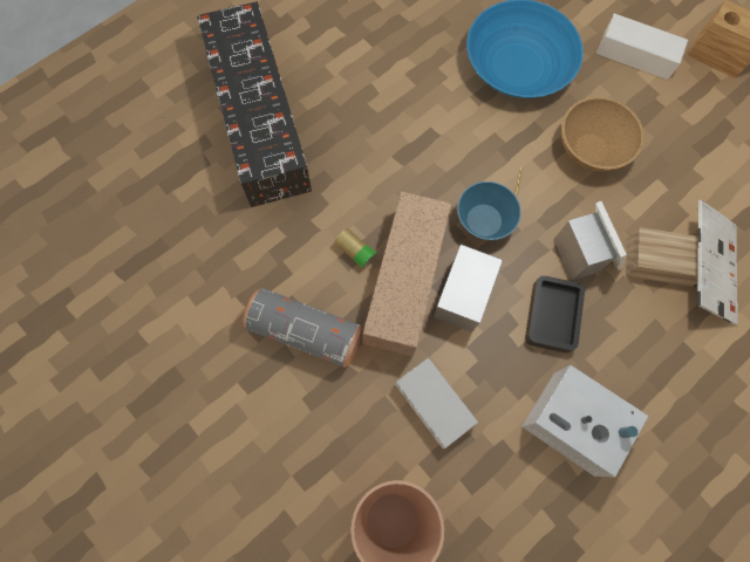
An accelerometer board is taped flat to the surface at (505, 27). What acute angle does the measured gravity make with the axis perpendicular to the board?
42 degrees.
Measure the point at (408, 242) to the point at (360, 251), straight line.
7 centimetres.
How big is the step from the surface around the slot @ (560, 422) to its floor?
2 centimetres.
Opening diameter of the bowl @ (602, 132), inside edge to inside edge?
10 centimetres.
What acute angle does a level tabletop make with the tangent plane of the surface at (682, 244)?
0 degrees.
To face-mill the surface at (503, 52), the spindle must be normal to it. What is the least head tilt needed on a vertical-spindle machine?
1 degree.
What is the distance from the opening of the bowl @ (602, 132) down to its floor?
4 centimetres.
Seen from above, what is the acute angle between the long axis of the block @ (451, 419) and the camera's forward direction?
40 degrees.
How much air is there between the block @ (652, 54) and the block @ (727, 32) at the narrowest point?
2 centimetres.
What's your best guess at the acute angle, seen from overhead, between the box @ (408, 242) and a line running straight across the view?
76 degrees.
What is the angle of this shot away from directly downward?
17 degrees.
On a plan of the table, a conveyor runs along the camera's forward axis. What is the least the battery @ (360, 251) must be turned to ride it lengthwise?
50 degrees.
